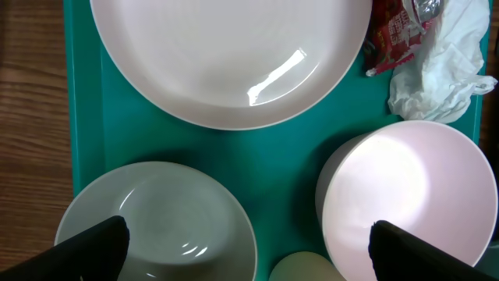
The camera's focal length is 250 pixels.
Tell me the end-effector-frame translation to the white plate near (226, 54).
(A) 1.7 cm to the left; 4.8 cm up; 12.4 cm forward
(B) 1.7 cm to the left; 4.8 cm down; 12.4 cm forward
A
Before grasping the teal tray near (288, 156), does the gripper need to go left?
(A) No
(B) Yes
A
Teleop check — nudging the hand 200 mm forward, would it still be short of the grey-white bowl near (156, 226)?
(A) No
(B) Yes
A
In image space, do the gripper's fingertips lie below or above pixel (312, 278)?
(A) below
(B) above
B
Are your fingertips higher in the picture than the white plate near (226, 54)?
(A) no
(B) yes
A
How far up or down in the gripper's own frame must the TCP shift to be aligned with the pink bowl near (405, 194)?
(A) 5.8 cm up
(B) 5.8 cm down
B
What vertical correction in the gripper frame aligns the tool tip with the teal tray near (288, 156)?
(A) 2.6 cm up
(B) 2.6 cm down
B
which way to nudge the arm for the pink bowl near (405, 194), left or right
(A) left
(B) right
B
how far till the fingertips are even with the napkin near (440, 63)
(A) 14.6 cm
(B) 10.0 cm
B
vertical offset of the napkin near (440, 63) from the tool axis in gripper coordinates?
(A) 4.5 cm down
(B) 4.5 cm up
B
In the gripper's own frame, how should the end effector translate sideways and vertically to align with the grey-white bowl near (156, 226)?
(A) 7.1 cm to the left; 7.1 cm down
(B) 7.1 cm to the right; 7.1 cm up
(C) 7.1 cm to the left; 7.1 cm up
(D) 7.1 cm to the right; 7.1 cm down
A
